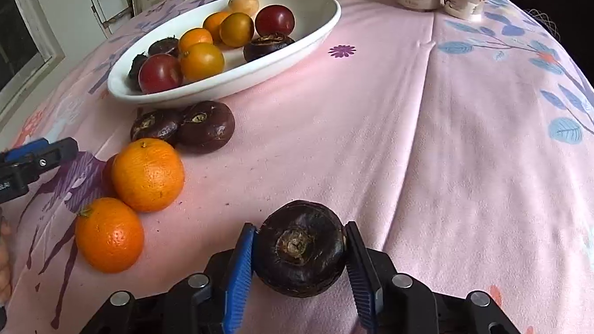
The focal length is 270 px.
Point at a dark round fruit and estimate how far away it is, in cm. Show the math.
Pixel: (300, 244)
Edge pixels: (259, 231), (344, 266)
Size in the image = √((344 − 259)² + (266 − 231)²) = 92 px
Real size ≈ 3.8 cm
Distance = focal length × real size / size in the image = 270 × 3.8 / 92 = 11.2 cm
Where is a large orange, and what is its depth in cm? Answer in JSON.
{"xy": [146, 171], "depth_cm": 13.1}
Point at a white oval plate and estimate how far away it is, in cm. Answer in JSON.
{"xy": [317, 12], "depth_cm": 26.6}
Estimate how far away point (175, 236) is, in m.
0.142
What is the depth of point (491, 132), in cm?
14.5
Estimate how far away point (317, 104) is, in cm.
19.3
